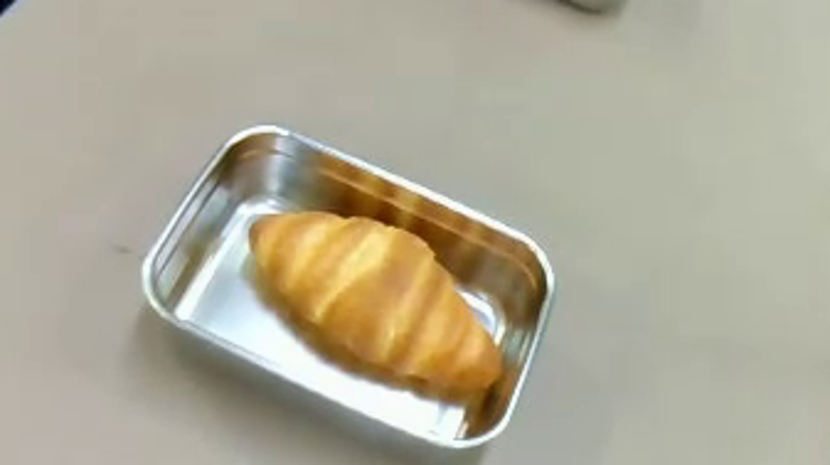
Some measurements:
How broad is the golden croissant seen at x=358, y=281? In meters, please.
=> About 0.075 m.
